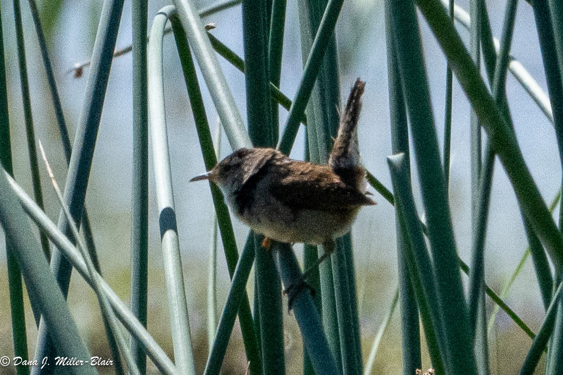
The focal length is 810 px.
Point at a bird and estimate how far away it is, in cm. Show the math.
Location: (298, 187)
Edge pixels: (230, 207), (363, 168)
Size in pixels = sqrt((363 - 230)^2 + (207 - 168)^2) = 139 px
Real size ≈ 6.6 cm
Depth = focal length * real size / size in pixels = 810 * 6.6 / 139 = 38.5 cm
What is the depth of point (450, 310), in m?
0.227
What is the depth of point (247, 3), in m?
0.290
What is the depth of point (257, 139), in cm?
29.7
